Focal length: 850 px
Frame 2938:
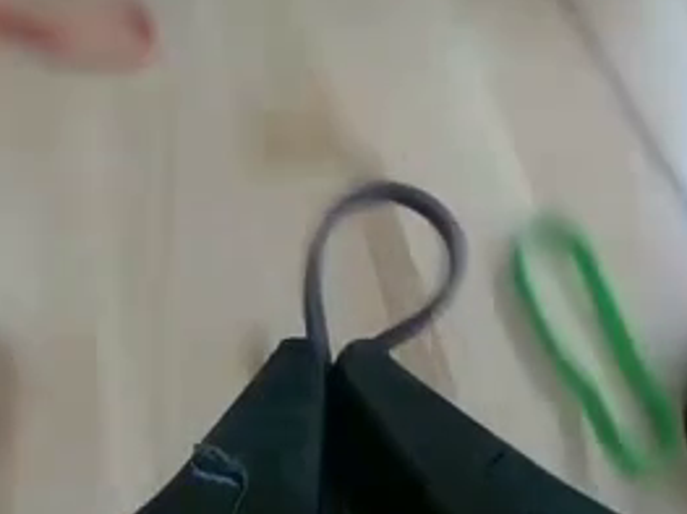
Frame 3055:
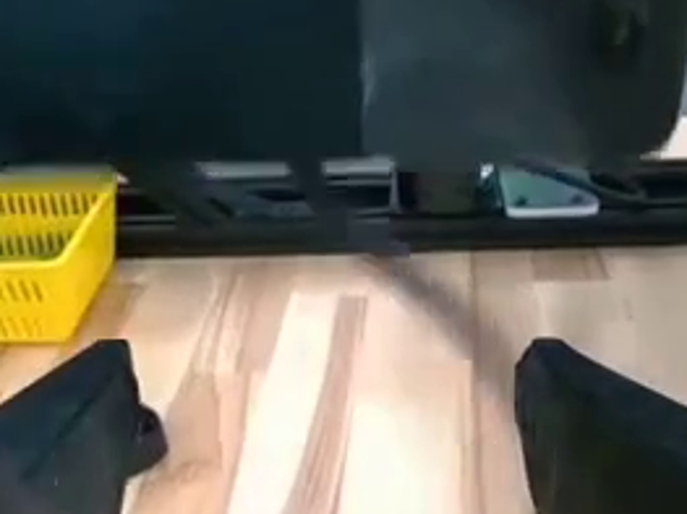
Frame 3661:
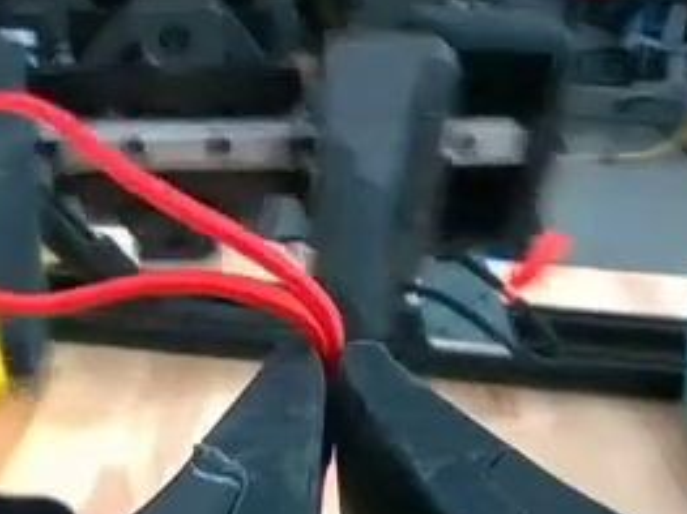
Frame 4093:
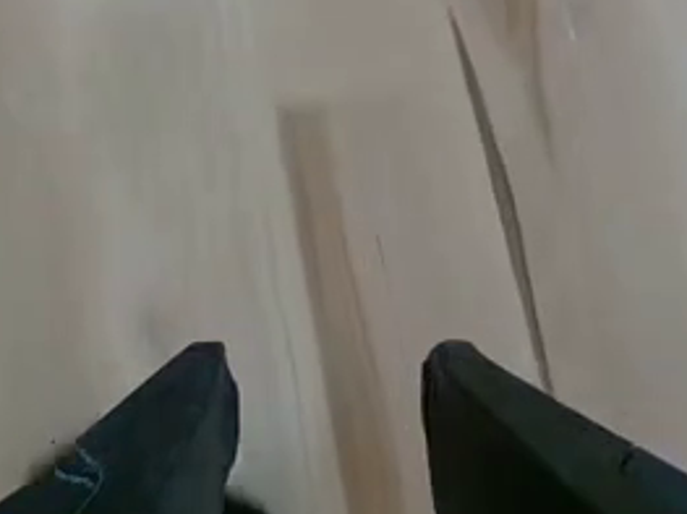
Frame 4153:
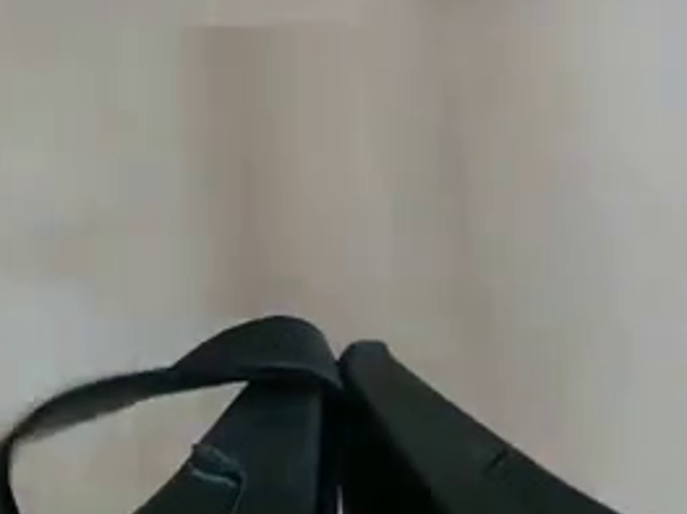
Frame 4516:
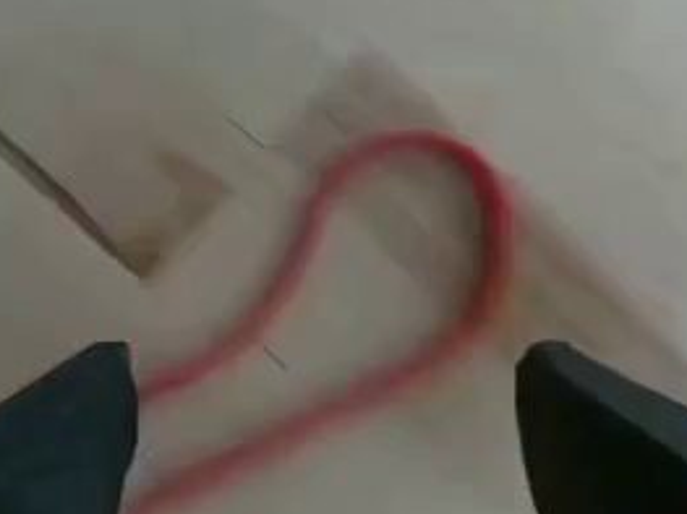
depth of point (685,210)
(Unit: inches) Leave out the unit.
5.0
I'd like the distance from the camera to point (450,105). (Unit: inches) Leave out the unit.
4.7
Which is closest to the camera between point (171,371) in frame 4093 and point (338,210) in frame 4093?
point (171,371) in frame 4093
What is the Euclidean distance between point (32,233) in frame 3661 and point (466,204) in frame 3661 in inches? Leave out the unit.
4.6
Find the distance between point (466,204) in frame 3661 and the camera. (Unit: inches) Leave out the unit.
8.7
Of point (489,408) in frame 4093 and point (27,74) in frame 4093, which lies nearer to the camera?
point (489,408) in frame 4093
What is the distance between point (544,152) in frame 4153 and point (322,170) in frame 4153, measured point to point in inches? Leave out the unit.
1.9
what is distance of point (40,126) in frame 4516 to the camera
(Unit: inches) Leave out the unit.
4.3
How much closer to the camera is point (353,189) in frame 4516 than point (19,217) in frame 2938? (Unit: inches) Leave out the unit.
4.3
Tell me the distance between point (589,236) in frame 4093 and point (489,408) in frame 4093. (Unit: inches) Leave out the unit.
4.2
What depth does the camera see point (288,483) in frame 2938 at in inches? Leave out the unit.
2.7
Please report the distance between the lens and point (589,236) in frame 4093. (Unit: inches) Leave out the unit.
7.3
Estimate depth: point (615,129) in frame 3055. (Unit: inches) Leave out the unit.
3.7
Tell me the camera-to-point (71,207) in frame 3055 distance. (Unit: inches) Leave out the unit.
20.5
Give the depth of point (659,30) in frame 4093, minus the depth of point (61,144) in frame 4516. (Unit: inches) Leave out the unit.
3.4
